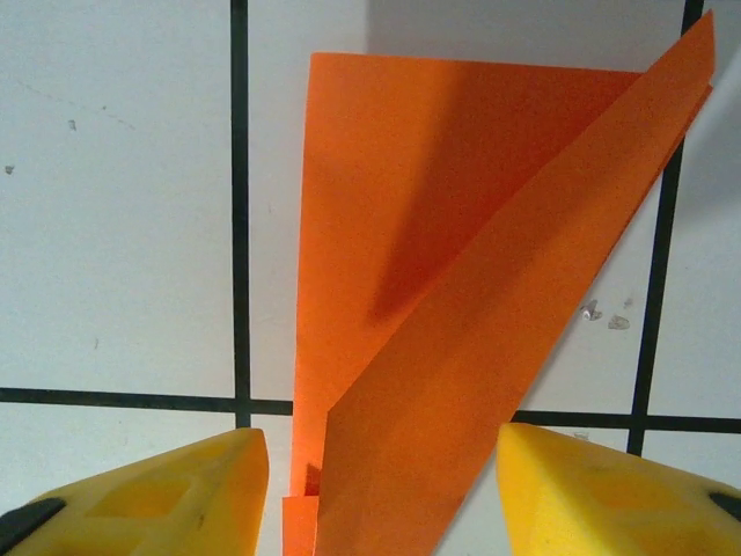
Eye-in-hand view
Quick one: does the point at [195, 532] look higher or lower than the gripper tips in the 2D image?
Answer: lower
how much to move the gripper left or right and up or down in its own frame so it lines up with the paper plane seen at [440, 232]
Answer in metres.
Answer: 0.014 metres to the right / 0.036 metres up
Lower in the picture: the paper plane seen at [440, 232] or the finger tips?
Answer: the finger tips
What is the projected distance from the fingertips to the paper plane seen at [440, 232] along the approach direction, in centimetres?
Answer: 3.0 centimetres
